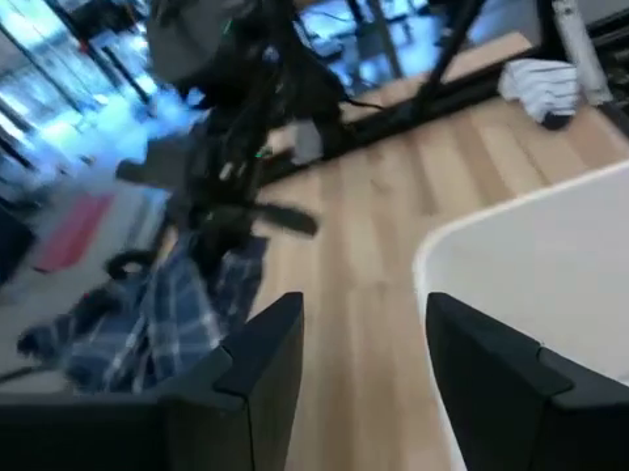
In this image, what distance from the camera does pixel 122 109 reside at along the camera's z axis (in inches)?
170.69

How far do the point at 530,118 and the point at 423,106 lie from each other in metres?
0.16

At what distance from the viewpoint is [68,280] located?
2.69 metres

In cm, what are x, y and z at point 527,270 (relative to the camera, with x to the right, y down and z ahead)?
(11.4, 1.9, 22.2)

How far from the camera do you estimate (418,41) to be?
8.683 feet

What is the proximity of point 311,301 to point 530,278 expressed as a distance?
0.34 meters

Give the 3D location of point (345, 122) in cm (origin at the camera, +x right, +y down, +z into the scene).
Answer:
(5.4, -19.9, 74.6)

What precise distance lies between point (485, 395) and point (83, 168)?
15.235 feet

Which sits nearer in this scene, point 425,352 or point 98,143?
point 425,352

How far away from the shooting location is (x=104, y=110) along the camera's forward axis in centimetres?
430.2

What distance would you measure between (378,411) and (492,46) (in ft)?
2.14

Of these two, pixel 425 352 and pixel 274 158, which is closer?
pixel 425 352

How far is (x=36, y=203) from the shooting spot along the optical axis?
12.479 ft

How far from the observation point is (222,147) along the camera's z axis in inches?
12.26

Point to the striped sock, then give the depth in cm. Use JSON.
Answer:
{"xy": [541, 89], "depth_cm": 56.1}

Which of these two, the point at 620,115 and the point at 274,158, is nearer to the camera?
the point at 620,115

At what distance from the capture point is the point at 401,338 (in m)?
0.45

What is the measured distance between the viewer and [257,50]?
31.9cm
